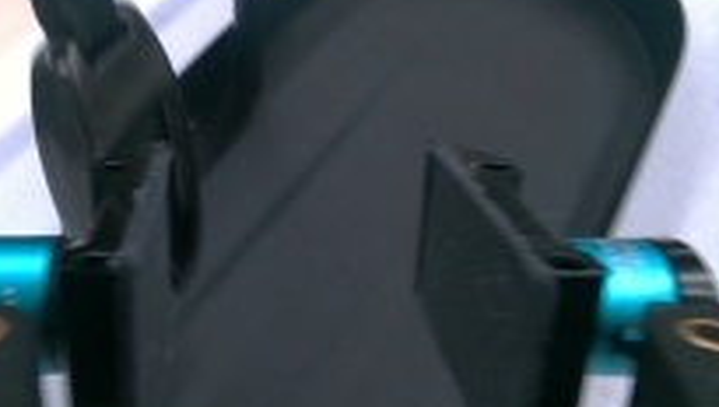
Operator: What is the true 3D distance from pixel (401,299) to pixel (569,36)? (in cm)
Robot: 16.0 centimetres.
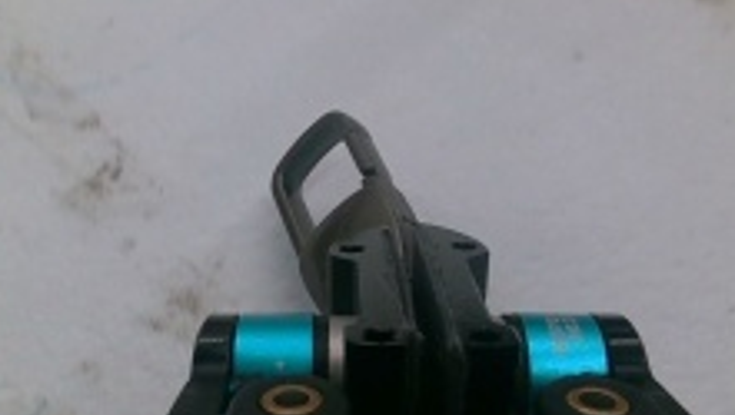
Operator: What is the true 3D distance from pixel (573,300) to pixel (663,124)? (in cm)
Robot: 4.9 centimetres.
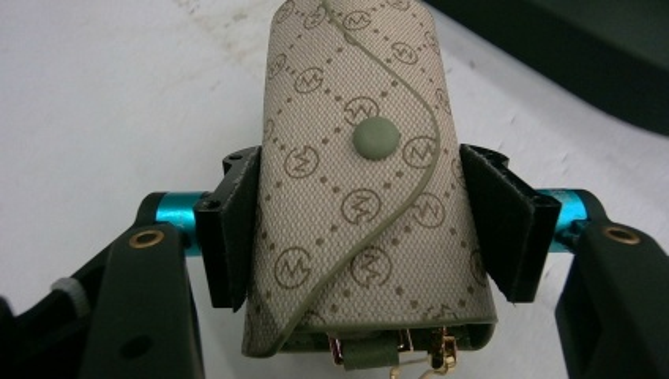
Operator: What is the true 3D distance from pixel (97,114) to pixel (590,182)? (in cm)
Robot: 22.9 centimetres.
